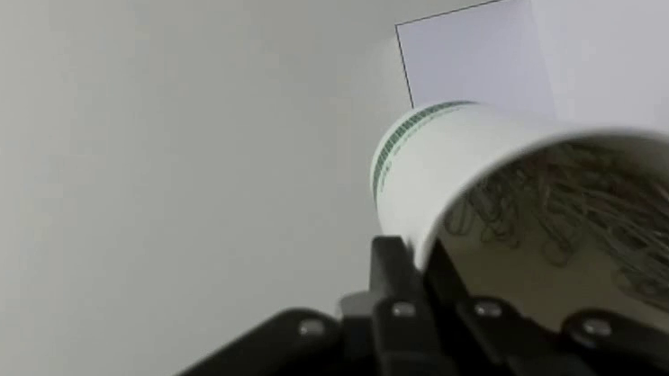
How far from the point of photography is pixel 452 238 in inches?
9.75

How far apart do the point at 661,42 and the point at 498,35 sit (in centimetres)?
18.9

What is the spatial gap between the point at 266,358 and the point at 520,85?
40.6 centimetres

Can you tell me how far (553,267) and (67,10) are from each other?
0.494 metres

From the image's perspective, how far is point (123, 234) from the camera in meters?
0.560

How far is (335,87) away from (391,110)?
49mm

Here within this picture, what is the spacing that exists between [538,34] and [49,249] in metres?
0.433

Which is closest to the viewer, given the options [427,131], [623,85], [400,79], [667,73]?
[427,131]

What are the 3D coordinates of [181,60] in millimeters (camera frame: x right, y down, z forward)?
(-131, -108, 557)

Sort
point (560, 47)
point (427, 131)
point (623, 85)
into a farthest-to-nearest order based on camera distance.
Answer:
1. point (560, 47)
2. point (623, 85)
3. point (427, 131)

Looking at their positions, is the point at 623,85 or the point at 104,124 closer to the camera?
the point at 623,85

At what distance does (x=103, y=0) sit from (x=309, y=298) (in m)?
0.311

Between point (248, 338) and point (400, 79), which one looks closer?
point (248, 338)

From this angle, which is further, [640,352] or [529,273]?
[529,273]

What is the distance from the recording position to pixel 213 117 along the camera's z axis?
0.554 metres

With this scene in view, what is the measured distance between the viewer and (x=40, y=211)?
1.858 feet

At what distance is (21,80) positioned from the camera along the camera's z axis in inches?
22.38

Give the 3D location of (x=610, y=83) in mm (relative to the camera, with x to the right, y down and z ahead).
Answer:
(144, -55, 362)

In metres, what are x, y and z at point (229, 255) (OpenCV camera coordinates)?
(-0.089, 0.057, 0.552)

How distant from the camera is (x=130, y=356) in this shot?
55.9 centimetres

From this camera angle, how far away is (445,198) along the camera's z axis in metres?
0.158

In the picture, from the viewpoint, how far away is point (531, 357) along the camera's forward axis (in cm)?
10.7

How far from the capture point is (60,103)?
56.6cm
